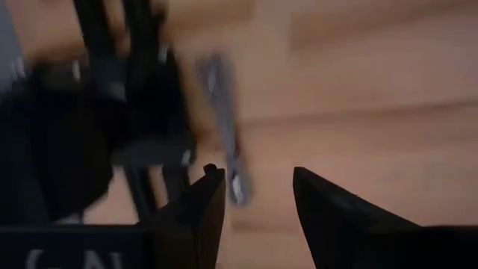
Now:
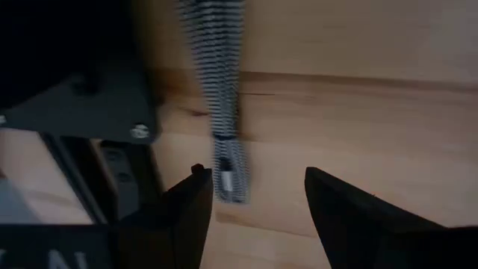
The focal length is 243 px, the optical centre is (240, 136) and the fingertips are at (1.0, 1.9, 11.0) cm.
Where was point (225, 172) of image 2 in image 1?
[234, 180]
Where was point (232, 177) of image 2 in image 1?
[238, 182]
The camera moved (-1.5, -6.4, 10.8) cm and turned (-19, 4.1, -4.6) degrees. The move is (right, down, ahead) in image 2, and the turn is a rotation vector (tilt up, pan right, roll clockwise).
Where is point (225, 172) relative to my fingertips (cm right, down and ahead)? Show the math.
In image 1: (234, 180)
Lens distortion: small
Corrected for the turn = (234, 180) rotated by (19, -4.1, 4.6) degrees = (216, 97)
Parallax in y = 97 - 172 = -75 px
Pixels from centre = 97 - 136 = -39 px
Depth = (focal length * move down - pixels from centre * move ahead) / parallax = (243 * (-6.4) - (-39) * 10.8) / (-75) = (-1555.2 - (-421.2)) / (-75) = -1134 / (-75) = 15.1 cm
Right of the camera = (x - centre x) * depth / focal length = (225 - 240) * 15.1 / 243 = -0.9 cm
Down from the camera = (y - centre y) * depth / focal length = (172 - 136) * 15.1 / 243 = 2.2 cm
Offset = (right, down, depth) - fingertips = (-0.9, 2.2, 15.1) - (1.0, 1.9, 11.0) = (-1.9, 0.3, 4.1) cm
If I closed now, would that point be between the fingertips? no
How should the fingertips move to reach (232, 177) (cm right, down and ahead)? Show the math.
In image 1: (238, 182)
Lens distortion: small
Corrected for the turn = (238, 182) rotated by (19, -4.1, 4.6) degrees = (220, 100)
Parallax in y = 100 - 177 = -77 px
Pixels from centre = 100 - 136 = -36 px
Depth = (focal length * move down - pixels from centre * move ahead) / parallax = (243 * (-6.4) - (-36) * 10.8) / (-77) = (-1555.2 - (-388.8)) / (-77) = -1166.4 / (-77) = 15.1 cm
Right of the camera = (x - centre x) * depth / focal length = (232 - 240) * 15.1 / 243 = -0.5 cm
Down from the camera = (y - centre y) * depth / focal length = (177 - 136) * 15.1 / 243 = 2.5 cm
Offset = (right, down, depth) - fingertips = (-0.5, 2.5, 15.1) - (1.0, 1.9, 11.0) = (-1.5, 0.6, 4.1) cm
If I closed now, would that point be between the fingertips? no
